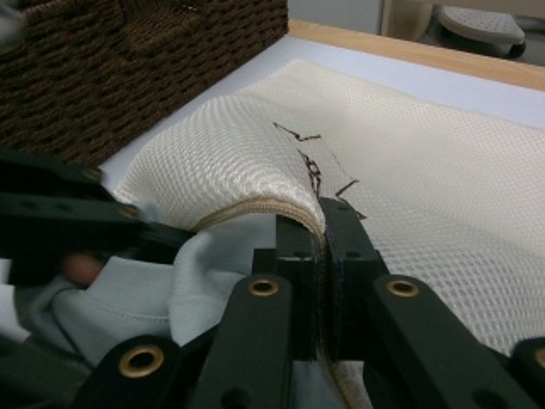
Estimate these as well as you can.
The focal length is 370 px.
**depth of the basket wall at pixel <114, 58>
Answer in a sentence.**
The picture puts the basket wall at pixel <114, 58> at a depth of 28.2 centimeters.

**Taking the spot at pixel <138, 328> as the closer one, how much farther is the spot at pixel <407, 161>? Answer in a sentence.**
The difference in camera distance, the spot at pixel <407, 161> minus the spot at pixel <138, 328>, is 16.6 centimeters.

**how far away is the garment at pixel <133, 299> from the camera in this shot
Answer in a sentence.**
In camera coordinates, the garment at pixel <133, 299> has a depth of 10.9 centimeters.

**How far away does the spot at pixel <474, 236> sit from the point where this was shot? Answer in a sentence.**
The distance from the camera to the spot at pixel <474, 236> is 21.0 centimeters.

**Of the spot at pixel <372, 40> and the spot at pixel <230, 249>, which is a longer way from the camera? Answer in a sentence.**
Of the spot at pixel <372, 40> and the spot at pixel <230, 249>, the one sitting further away is the spot at pixel <372, 40>.

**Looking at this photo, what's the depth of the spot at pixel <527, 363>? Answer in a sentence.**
The distance from the camera to the spot at pixel <527, 363> is 5.4 centimeters.

